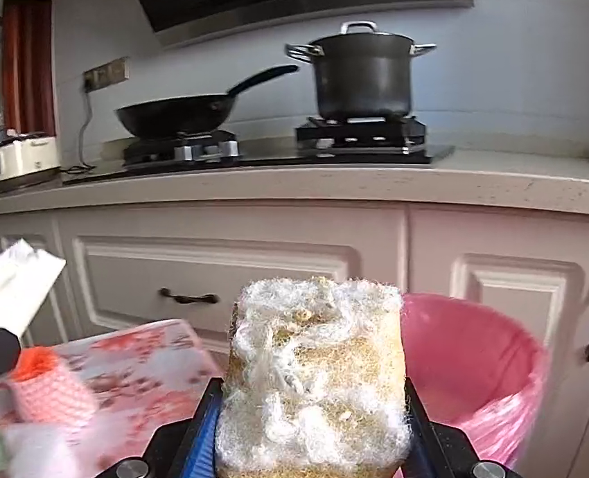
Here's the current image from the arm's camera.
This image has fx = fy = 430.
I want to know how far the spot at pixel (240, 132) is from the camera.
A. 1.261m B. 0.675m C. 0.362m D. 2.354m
A.

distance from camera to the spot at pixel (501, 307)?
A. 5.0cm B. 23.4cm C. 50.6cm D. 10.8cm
C.

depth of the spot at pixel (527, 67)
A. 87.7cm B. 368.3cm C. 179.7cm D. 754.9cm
A.

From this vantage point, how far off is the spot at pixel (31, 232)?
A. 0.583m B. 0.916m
B.

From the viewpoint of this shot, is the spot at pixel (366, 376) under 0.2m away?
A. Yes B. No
A.

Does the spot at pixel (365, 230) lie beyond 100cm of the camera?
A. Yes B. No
B.

